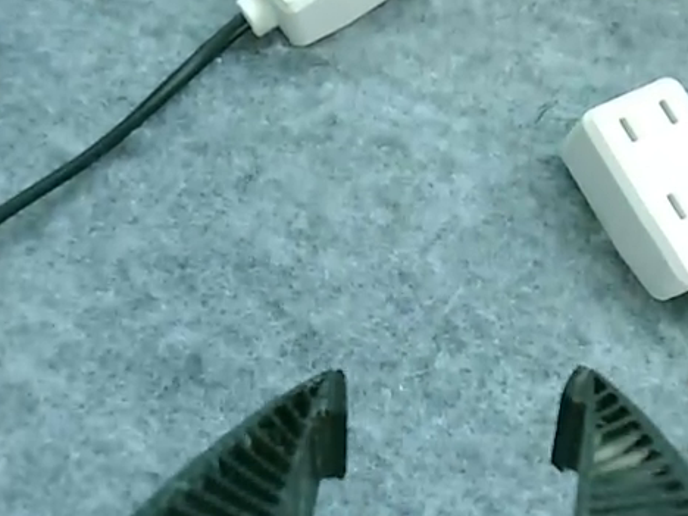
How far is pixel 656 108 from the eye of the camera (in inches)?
6.26

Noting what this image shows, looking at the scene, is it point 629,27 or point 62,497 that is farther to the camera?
point 629,27

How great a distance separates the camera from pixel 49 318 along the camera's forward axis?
168 millimetres

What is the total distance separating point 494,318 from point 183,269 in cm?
7.9

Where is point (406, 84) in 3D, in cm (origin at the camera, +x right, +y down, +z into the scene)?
(1.8, -4.9, 18.6)

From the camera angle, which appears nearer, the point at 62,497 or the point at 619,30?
the point at 62,497

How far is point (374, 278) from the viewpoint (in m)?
0.167

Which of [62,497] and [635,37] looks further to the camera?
[635,37]

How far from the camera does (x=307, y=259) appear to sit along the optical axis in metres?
0.170

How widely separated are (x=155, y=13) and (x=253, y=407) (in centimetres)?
11.7

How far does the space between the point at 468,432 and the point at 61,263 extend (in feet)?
0.357

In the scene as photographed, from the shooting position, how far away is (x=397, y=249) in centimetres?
16.9

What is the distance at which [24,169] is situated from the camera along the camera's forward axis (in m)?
0.182

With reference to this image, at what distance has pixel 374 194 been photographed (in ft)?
0.574

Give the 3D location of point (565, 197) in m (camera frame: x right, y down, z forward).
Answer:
(0.059, -0.016, 0.173)

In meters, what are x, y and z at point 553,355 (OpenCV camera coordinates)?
(0.052, 0.024, 0.160)

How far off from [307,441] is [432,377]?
6.0 cm

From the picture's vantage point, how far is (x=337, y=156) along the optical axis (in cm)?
17.9

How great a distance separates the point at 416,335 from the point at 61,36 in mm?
132

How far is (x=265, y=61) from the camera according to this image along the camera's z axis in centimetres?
19.1
